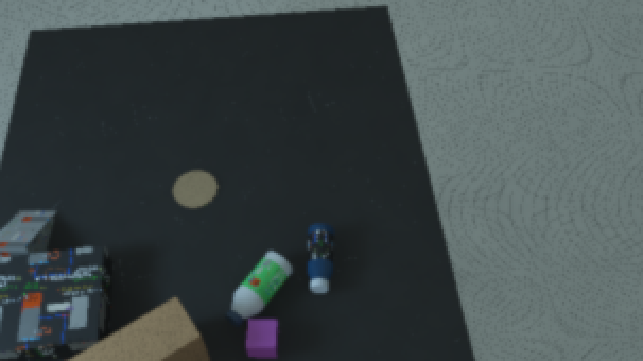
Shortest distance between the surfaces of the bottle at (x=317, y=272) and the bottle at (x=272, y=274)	2.6 cm
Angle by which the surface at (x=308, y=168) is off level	0 deg
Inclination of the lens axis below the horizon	54 deg
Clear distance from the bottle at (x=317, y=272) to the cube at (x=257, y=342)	8.6 cm
